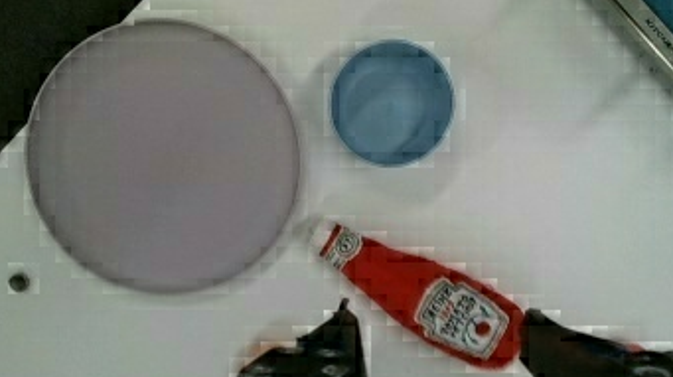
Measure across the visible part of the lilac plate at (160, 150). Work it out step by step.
True span ≈ 23.7 cm
Edge pixels: (26, 155), (299, 155)
Span in pixels = 299 - 26 = 273 px
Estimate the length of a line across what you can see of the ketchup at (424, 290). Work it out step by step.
True span ≈ 6.4 cm
Edge pixels: (406, 328), (439, 263)
Span in pixels = sqrt((439 - 406)^2 + (328 - 263)^2) = 73 px
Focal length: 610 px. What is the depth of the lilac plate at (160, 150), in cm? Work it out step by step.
Distance from the camera = focal length * true span / span in pixels = 610 * 23.7 / 273 = 53.0 cm
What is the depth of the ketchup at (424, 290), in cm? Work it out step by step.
Distance from the camera = focal length * true span / span in pixels = 610 * 6.4 / 73 = 53.5 cm
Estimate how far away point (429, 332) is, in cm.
52.7
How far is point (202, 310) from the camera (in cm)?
56.4
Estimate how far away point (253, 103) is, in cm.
55.0
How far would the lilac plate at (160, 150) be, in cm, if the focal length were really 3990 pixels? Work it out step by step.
Distance from the camera = focal length * true span / span in pixels = 3990 * 23.7 / 273 = 346.4 cm
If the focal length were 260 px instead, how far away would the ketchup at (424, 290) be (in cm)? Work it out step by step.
Distance from the camera = focal length * true span / span in pixels = 260 * 6.4 / 73 = 22.8 cm
